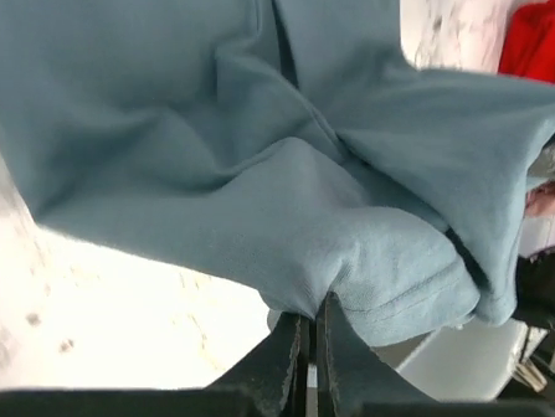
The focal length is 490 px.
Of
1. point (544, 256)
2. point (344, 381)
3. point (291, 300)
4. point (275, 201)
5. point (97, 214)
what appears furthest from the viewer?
point (544, 256)

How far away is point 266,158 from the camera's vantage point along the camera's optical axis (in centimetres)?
21.2

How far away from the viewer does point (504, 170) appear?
187mm

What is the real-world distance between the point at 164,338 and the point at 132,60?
0.533 ft

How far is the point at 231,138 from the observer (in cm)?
24.0

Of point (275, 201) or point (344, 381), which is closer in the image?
point (344, 381)

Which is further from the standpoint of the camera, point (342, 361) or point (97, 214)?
point (97, 214)

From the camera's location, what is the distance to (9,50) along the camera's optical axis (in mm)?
191

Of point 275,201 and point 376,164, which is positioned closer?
point 275,201

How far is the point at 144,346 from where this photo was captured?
291 millimetres

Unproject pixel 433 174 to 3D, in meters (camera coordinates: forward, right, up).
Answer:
(0.195, 0.064, 0.014)

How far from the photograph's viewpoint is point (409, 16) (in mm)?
350

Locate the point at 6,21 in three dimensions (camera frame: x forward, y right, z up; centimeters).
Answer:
(18.9, -9.8, 6.7)

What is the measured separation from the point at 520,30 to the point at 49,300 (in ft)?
1.46

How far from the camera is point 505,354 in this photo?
93.1 centimetres

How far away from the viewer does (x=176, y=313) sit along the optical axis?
11.77 inches

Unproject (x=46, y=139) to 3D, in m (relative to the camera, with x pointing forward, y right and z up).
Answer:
(0.206, -0.093, 0.027)

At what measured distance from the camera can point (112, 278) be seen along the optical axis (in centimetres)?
25.9

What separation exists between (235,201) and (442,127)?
11.0 centimetres

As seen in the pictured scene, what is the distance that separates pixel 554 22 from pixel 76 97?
0.40m

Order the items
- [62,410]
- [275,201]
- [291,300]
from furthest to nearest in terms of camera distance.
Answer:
[275,201], [291,300], [62,410]

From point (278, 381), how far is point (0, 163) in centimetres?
17.4

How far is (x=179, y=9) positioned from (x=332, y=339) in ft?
0.60
